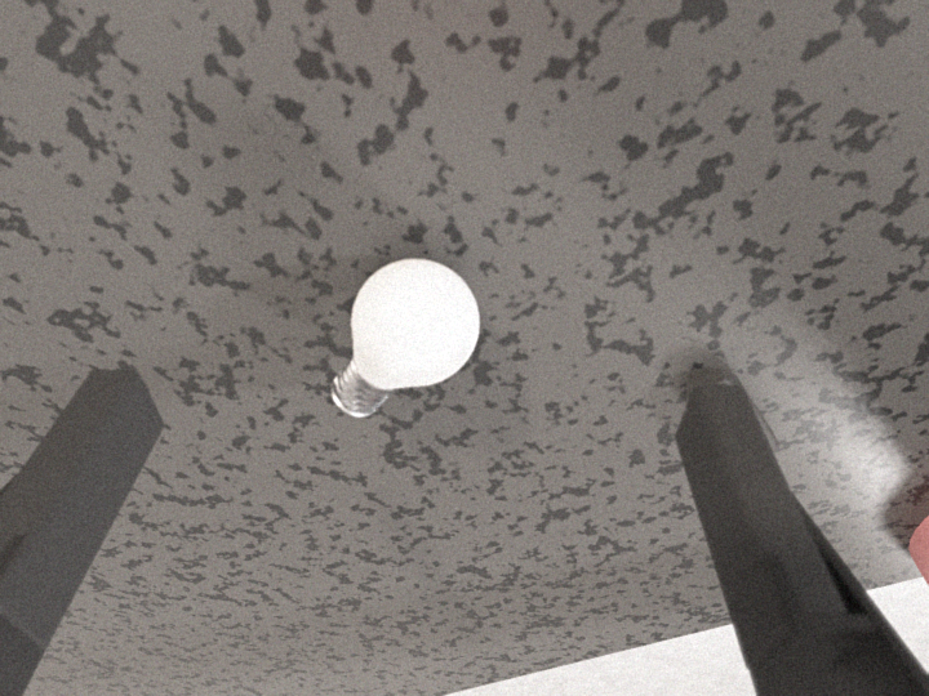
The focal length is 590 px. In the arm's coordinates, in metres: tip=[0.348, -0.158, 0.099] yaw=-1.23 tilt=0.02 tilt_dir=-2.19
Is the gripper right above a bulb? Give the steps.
Bulb: pixel (405, 333)
Spot straight below the gripper: (423, 332)
Offset right in the image ≈ -0.003 m
Offset up in the image ≈ 0.000 m
Image right, in the arm's axes = (cos(yaw), sin(yaw)) = (cos(-1.23), sin(-1.23)) = (0.334, -0.942)
Image up, in the arm's axes = (-sin(yaw), cos(yaw)) = (0.942, 0.334)
Move = offset right × image right + offset up × image up = -0.003 × (0.334, -0.942) + 0.000 × (0.942, 0.334) = (-0.001, 0.003) m
New position = tip + move = (0.348, -0.158) + (-0.001, 0.003) = (0.347, -0.155) m
Length of the move = √((-0.001)² + 0.003²) = 0.003 m
Lined up (within 0.02 m)? 0.003 < 0.02, so yes
